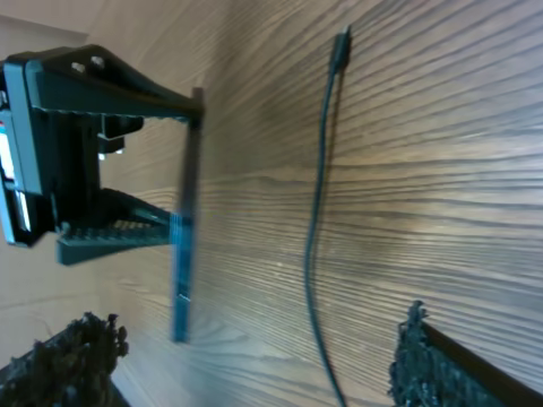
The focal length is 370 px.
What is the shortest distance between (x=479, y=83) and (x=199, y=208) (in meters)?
0.321

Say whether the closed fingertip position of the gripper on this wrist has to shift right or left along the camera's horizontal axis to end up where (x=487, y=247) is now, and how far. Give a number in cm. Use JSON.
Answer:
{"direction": "right", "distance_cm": 11.4}

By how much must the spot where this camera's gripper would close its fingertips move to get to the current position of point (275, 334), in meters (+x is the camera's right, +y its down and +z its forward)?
(0.007, 0.085, 0.241)

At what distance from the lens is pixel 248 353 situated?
37.4 cm

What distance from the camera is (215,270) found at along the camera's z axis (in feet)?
1.368

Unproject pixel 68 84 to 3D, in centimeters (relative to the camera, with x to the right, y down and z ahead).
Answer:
(-9.3, -5.5, 16.4)

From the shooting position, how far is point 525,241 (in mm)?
178

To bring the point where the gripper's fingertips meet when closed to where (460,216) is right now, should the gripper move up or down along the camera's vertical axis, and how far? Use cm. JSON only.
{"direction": "up", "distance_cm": 2.7}

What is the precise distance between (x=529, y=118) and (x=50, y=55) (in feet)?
0.747

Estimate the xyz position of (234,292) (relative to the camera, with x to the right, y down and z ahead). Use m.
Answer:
(-0.039, 0.094, 0.387)

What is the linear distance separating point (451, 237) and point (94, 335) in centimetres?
18.7

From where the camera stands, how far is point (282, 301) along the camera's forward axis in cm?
32.6

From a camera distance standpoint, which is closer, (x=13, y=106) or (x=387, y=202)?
(x=13, y=106)

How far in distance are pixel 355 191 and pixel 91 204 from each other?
0.181 m

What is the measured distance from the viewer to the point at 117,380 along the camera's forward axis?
0.809 metres

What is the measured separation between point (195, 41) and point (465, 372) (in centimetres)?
43.6

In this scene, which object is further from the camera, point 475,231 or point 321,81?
point 321,81

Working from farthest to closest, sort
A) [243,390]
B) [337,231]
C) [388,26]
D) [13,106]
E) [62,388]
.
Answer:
1. [243,390]
2. [337,231]
3. [388,26]
4. [13,106]
5. [62,388]

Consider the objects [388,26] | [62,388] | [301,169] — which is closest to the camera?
[62,388]

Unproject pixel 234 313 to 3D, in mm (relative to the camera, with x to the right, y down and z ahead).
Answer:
(-39, 117, 389)

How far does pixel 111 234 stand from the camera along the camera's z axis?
0.215m

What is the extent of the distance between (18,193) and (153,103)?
0.089 meters

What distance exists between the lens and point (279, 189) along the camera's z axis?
0.319 meters

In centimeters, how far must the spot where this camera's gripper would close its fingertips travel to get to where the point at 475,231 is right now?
15.1

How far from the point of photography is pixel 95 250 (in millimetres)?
213

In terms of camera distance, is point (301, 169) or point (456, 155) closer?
point (456, 155)

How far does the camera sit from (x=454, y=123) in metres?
0.200
